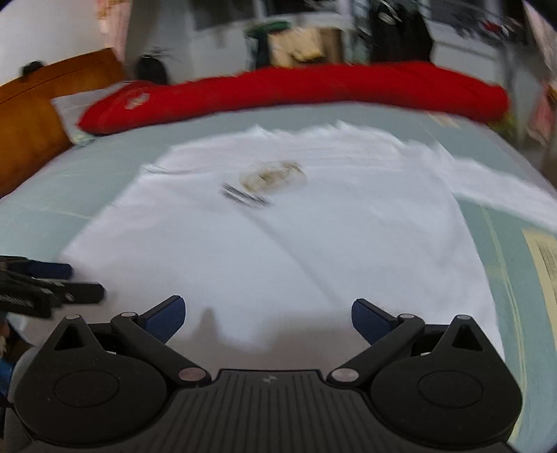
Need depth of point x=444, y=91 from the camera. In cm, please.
54.7 cm
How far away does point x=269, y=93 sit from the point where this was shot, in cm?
68.6 cm
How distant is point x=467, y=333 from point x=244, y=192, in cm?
26.4 cm
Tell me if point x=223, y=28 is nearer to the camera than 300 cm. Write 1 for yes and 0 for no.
1
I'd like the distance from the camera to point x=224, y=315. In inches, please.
7.0 in
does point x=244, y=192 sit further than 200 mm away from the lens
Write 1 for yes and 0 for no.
1
